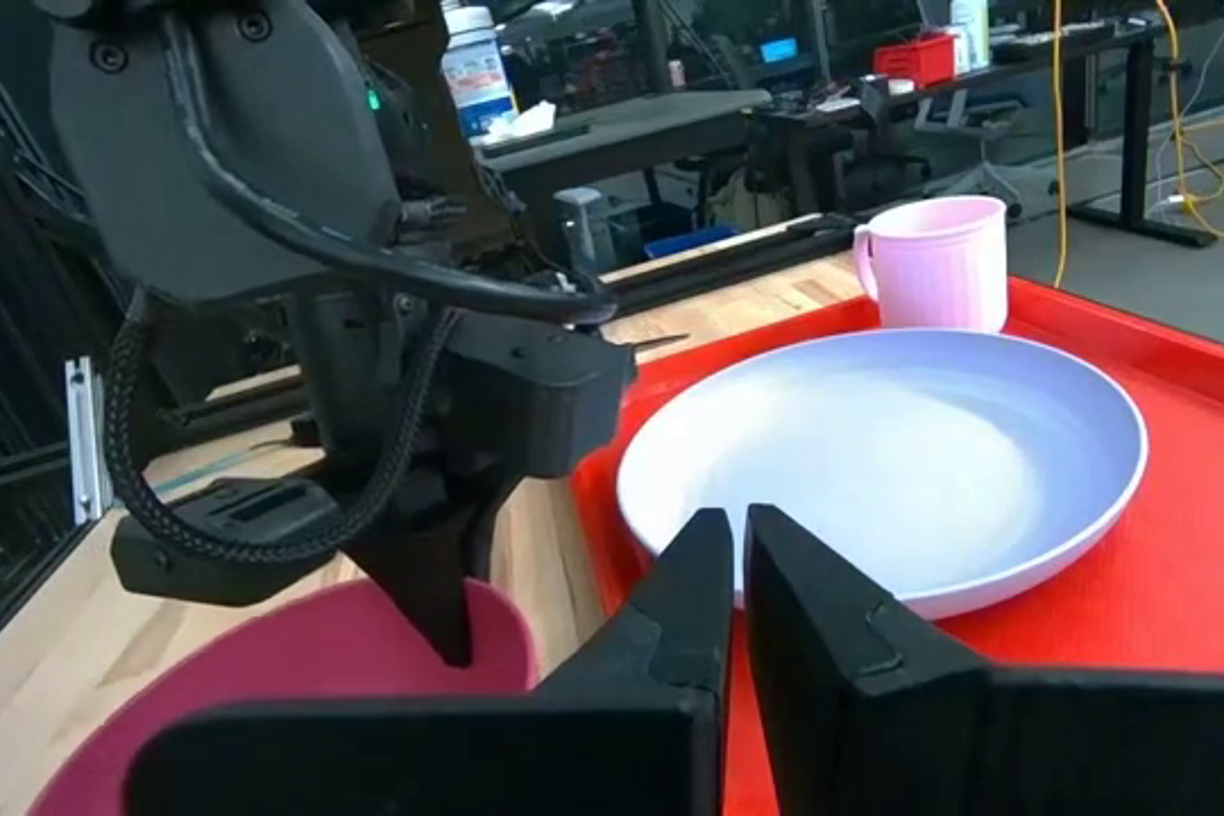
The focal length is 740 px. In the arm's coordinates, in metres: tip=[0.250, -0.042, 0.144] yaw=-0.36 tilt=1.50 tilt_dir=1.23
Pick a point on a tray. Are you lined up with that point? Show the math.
Tray: pixel (1220, 585)
Spot straight below the gripper: below the image
Gap right in the image ≈ 0.172 m
Gap up in the image ≈ 0.137 m
Image right, in the arm's axes = (cos(yaw), sin(yaw)) = (cos(-0.36), sin(-0.36)) = (0.936, -0.352)
Image up, in the arm's axes = (-sin(yaw), cos(yaw)) = (0.352, 0.936)
Move = gap right * image right + gap up * image up = 0.172 * (0.936, -0.352) + 0.137 * (0.352, 0.936) = (0.209, 0.068) m
New position = tip + move = (0.250, -0.042) + (0.209, 0.068) = (0.459, 0.026) m
Length of the move = sqrt(0.209^2 + 0.068^2) = 0.220 m
Lined up (within 0.02 m)? 0.220 >= 0.02, so no
